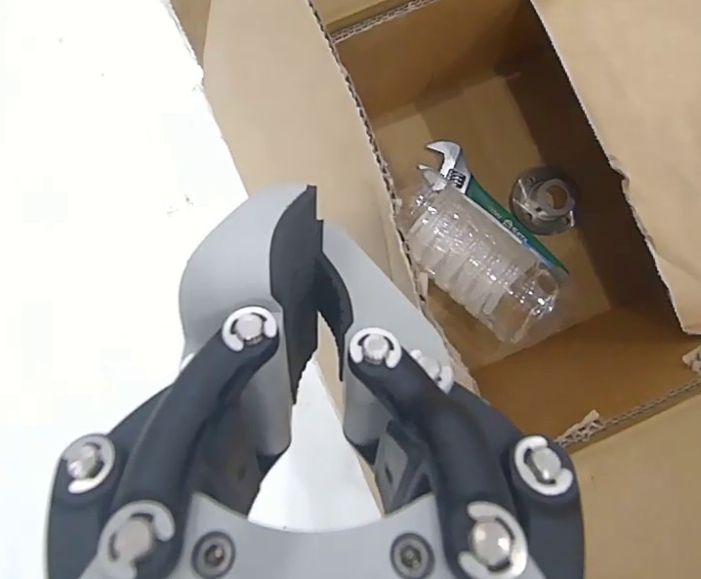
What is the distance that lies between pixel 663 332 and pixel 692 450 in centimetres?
10.0

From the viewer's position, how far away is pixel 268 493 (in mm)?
386

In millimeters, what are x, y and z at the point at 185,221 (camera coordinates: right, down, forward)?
(-138, -57, 381)

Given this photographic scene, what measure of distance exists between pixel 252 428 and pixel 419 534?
0.039 metres

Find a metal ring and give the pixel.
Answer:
(543, 196)

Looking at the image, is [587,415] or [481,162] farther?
[481,162]

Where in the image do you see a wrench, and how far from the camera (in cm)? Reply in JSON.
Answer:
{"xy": [480, 196], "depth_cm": 37.8}

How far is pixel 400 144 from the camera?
384 mm

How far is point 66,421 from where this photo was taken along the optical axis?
37.9 cm

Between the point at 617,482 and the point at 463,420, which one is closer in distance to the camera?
the point at 463,420

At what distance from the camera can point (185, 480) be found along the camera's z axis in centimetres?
7.0

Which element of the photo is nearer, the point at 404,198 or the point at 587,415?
the point at 587,415

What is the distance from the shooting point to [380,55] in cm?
27.0

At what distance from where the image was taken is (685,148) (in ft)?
0.827

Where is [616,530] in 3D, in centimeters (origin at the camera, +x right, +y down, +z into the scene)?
(11.2, 10.1, 21.1)

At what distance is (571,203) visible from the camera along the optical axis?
37.0cm

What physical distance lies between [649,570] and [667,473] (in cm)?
4.0

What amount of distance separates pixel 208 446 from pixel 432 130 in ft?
1.173

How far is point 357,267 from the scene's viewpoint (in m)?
0.115
